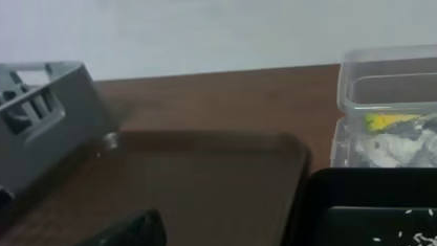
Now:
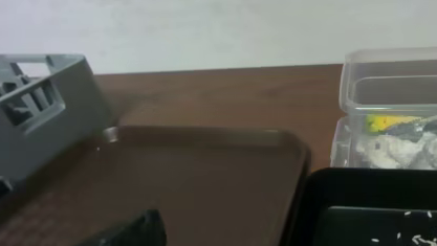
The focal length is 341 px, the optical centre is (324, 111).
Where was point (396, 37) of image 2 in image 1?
[394, 35]
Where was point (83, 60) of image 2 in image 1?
[82, 67]
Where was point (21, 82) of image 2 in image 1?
[20, 90]
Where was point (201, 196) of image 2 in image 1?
[202, 199]
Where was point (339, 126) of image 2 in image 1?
[338, 126]
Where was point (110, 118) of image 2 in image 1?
[110, 124]
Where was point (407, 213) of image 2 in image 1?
[408, 211]
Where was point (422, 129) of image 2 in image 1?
[422, 127]
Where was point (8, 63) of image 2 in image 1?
[8, 72]
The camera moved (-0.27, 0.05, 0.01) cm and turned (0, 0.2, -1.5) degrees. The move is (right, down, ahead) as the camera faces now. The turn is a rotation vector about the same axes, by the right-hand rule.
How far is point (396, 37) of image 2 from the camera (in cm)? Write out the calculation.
In image 1: (394, 35)
Lens distortion: small
Without the rotation = (394, 35) rotated by (0, -0.2, 1.5) degrees = (395, 37)
Shift in x = 395 - 396 = -1 px, too small to triangulate
Depth ≈ 58.8 cm
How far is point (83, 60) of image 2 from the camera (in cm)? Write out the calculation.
In image 1: (82, 67)
Lens distortion: small
Without the rotation = (82, 67) rotated by (0, -0.2, 1.5) degrees = (81, 61)
Shift in x = 81 - 83 = -2 px, too small to triangulate
Depth ≈ 44.3 cm
